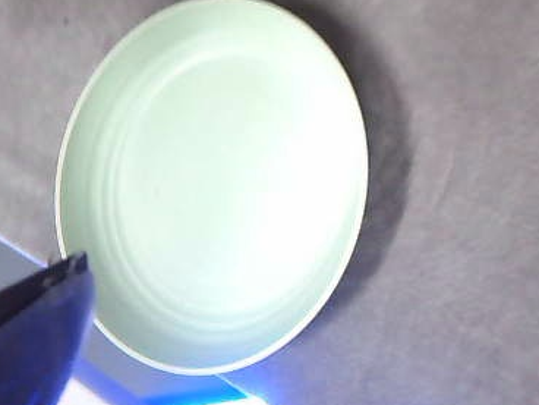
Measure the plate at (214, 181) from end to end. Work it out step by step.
Real span ≈ 19.5 cm
Endpoints: (165, 10), (256, 361)
Span in the image = √((256 − 165)² + (361 − 10)²) = 363 px
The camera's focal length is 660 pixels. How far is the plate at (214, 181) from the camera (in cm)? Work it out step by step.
Distance = focal length × real span ÷ span in the image = 660 × 19.5 ÷ 363 = 35.5 cm
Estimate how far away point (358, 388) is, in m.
0.32
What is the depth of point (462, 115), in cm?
31.4
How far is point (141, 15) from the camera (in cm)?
41.7
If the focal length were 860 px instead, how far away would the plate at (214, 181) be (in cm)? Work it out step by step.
Distance = focal length × real span ÷ span in the image = 860 × 19.5 ÷ 363 = 46.2 cm
